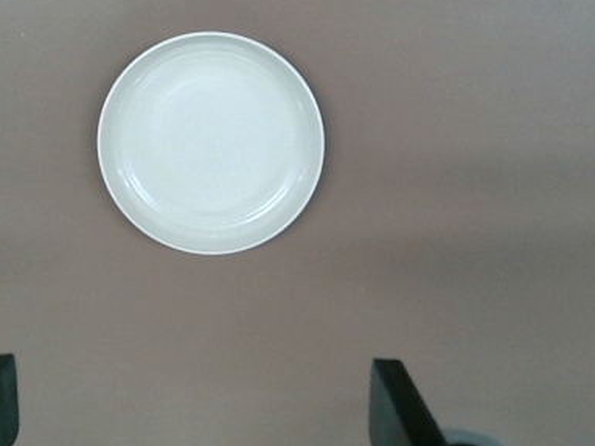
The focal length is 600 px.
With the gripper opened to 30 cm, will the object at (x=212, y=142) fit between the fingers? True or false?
true
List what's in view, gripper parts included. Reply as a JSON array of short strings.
["round white plate", "brownish-grey surface", "dark gripper fingers"]
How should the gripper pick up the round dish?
Pinch it gently by the rim and keep it level as you lift.
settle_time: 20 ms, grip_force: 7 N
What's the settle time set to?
The settle time is set to 20 ms.
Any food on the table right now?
No, none in view.
